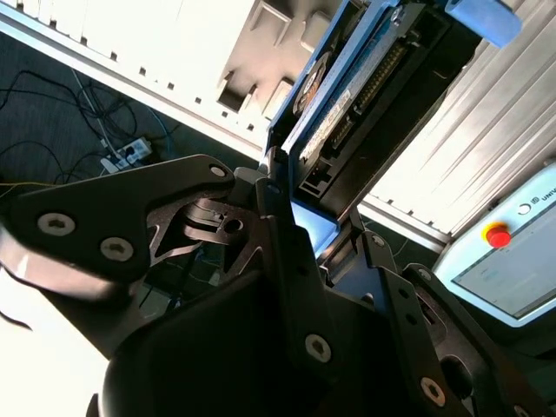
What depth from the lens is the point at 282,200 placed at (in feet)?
0.374

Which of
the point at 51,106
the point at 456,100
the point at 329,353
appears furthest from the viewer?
the point at 51,106

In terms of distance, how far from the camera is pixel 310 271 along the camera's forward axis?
88 mm

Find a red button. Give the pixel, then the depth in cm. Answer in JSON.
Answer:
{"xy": [497, 235], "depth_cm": 48.2}

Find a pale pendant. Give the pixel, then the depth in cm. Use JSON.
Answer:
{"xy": [504, 261], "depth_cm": 52.5}

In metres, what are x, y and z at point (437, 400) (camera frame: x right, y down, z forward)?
(0.034, 0.041, 0.073)

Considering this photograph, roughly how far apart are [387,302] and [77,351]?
0.246 ft

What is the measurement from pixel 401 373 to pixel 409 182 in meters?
0.469

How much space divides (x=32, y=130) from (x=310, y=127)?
5.170 feet

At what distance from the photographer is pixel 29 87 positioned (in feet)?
4.126

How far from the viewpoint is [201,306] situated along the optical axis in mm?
72

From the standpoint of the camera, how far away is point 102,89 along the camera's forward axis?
1258mm

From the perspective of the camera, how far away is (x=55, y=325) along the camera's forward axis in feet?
0.211

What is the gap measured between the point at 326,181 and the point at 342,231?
0.023m

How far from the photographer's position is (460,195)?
0.514 m

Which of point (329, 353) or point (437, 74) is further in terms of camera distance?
point (437, 74)

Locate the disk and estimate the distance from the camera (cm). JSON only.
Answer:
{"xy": [347, 104], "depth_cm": 12.2}

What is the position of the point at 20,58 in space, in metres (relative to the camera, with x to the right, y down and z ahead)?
(-0.908, -0.523, 1.207)

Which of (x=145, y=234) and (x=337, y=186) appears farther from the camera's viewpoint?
(x=337, y=186)

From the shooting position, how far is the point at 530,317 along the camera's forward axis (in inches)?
22.68
